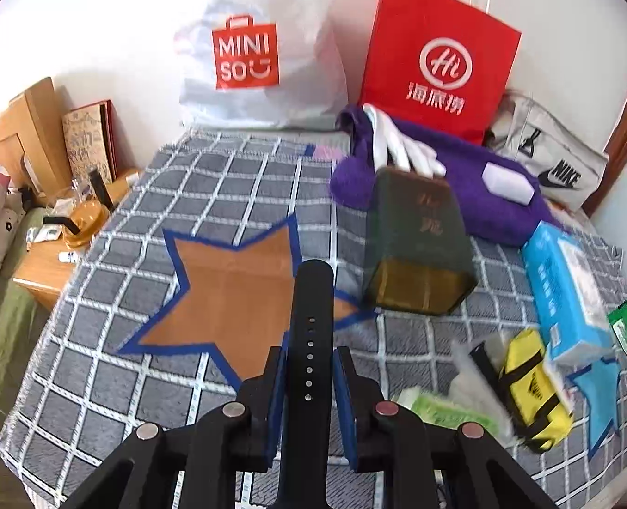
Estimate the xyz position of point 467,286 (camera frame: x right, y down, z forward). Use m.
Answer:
(0.115, 0.022, 0.189)

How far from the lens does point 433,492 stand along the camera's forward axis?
41 millimetres

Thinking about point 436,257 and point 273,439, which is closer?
point 273,439

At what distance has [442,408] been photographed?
0.472ft

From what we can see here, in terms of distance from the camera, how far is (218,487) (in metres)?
0.042

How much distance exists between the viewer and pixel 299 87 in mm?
328

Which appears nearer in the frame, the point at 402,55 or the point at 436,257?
the point at 436,257

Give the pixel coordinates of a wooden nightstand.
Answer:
(40, 272)

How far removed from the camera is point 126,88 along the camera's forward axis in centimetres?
45.8

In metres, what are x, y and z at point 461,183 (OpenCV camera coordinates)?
(0.217, -0.109, 0.370)

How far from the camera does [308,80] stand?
1.048 feet

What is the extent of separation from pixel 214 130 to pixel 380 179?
270 mm

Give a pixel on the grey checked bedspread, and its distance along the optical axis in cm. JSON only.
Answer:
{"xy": [128, 360], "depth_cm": 16.3}

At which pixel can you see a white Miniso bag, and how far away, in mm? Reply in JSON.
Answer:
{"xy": [257, 55], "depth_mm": 280}

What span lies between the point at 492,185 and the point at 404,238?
0.961ft

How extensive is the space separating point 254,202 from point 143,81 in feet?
1.582

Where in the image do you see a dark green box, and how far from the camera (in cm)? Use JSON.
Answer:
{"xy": [419, 245], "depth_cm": 19.1}

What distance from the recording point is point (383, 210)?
0.215 metres

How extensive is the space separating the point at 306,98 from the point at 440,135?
8.99 inches

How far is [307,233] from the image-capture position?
26.4 centimetres

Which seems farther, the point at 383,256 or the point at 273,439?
the point at 383,256

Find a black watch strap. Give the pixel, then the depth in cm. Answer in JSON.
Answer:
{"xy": [310, 314], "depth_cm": 13.0}
